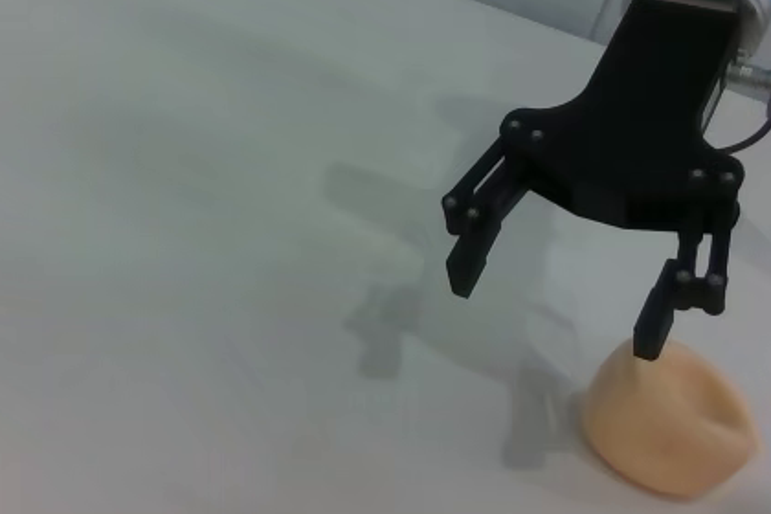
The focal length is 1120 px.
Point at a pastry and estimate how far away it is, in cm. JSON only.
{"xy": [672, 423], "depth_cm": 41.3}
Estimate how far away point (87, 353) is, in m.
0.411
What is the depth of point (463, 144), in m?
0.666
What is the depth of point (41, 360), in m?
0.401
